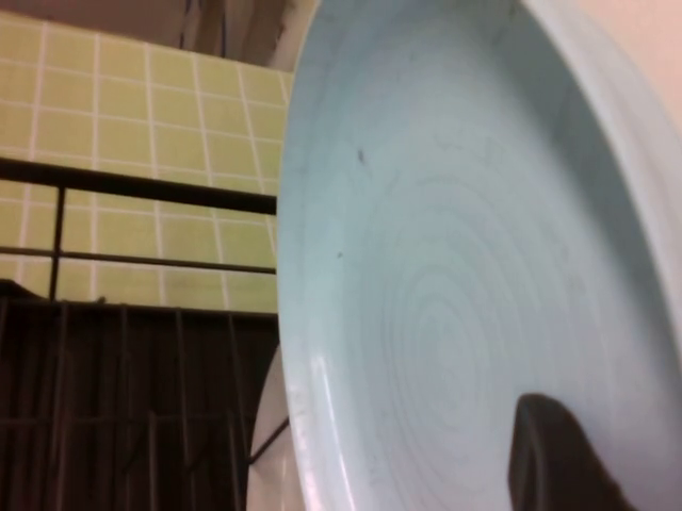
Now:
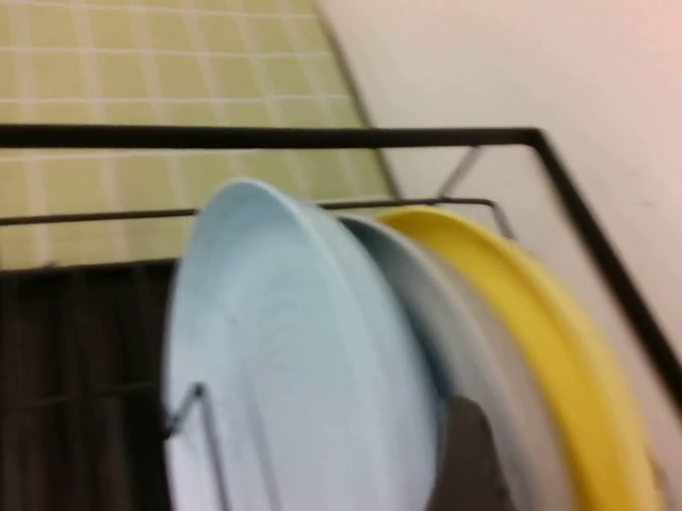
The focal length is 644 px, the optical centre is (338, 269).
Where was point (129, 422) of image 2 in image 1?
[151, 453]
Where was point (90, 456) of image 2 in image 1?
[111, 480]
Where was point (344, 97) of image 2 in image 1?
hidden
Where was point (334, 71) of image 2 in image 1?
hidden
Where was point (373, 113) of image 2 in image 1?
hidden
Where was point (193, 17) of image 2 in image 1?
[254, 104]
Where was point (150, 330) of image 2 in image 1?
[181, 372]
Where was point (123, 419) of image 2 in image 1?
[146, 451]
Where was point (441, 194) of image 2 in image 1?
hidden
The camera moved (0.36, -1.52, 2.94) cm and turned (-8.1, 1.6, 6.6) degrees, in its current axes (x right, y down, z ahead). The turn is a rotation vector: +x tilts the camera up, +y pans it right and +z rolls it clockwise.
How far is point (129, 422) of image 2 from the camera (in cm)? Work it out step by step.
Same point in image 1: (151, 453)
Lens distortion: small
Without the rotation = (151, 453) rotated by (8.1, -1.6, -6.6) degrees = (154, 380)
Parallax in y = 380 − 422 = -42 px
Pixels from centre = 380 − 269 = 111 px
Depth = (focal length × move down − pixels from centre × move ahead) ÷ parallax = (644 × (-1.52) − 111 × 2.94) ÷ (-42) = (-978.88 − 326.34) ÷ (-42) = -1305.22 ÷ (-42) = 31.1 cm
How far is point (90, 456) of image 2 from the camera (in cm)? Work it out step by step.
Same point in image 1: (111, 480)
Lens distortion: small
Without the rotation = (111, 480) rotated by (8.1, -1.6, -6.6) degrees = (120, 409)
Parallax in y = 409 − 456 = -47 px
Pixels from centre = 409 − 269 = 140 px
Depth = (focal length × move down − pixels from centre × move ahead) ÷ parallax = (644 × (-1.52) − 140 × 2.94) ÷ (-47) = (-978.88 − 411.6) ÷ (-47) = -1390.48 ÷ (-47) = 29.6 cm
